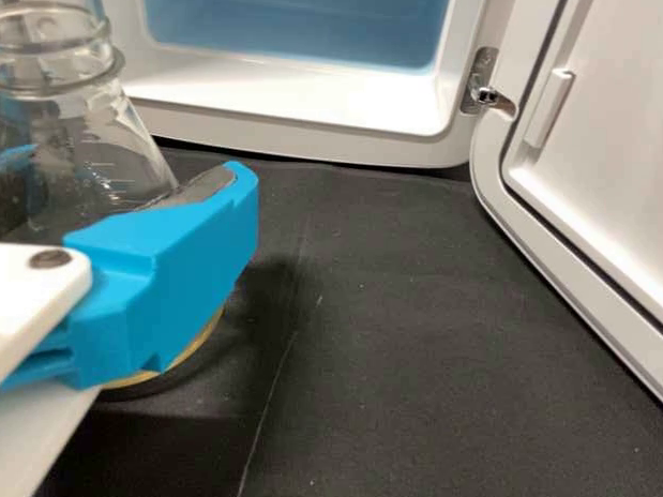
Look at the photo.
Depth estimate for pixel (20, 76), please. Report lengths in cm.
10.9 centimeters
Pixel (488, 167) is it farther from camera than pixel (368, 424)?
yep
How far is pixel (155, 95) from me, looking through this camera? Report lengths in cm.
27.1 centimeters
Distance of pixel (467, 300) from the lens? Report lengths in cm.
21.1 centimeters
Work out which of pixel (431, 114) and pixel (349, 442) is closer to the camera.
pixel (349, 442)
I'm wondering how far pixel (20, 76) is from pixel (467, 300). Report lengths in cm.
18.0 centimeters
